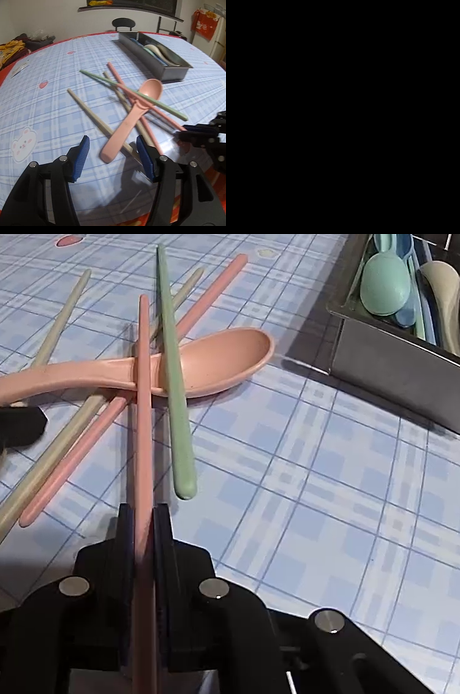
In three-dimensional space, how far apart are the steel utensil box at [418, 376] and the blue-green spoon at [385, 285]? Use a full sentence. The real-world distance between the steel utensil box at [418, 376] and the blue-green spoon at [385, 285] is approximately 3 inches.
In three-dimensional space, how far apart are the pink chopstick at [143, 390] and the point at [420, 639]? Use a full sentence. The real-world distance between the pink chopstick at [143, 390] and the point at [420, 639] is approximately 6 inches.
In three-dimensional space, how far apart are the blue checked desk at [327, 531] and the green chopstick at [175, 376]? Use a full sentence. The real-world distance between the blue checked desk at [327, 531] and the green chopstick at [175, 376] is approximately 3 inches.
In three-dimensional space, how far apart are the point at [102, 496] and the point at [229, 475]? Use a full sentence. The real-world distance between the point at [102, 496] and the point at [229, 475] is approximately 2 inches.
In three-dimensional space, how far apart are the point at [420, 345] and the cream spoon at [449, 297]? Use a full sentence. The real-world distance between the point at [420, 345] and the cream spoon at [449, 297] is approximately 5 inches.
